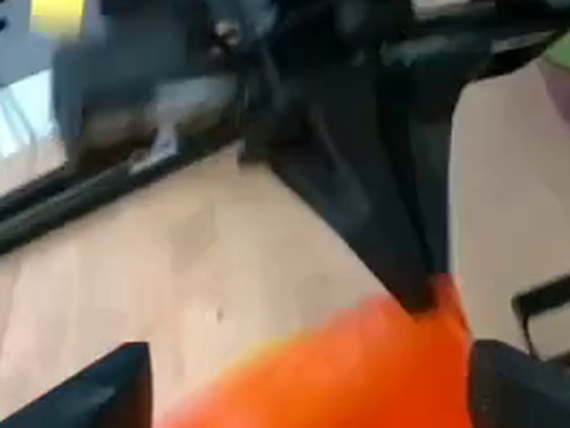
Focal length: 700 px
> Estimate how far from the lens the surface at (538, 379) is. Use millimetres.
approximately 89 mm
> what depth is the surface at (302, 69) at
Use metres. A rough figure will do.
approximately 0.20 m
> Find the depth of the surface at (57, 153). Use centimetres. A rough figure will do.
approximately 74 cm
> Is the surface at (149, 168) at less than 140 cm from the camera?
yes
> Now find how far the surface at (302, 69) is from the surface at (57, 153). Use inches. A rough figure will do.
approximately 23 in
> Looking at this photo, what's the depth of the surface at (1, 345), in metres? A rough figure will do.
approximately 0.61 m
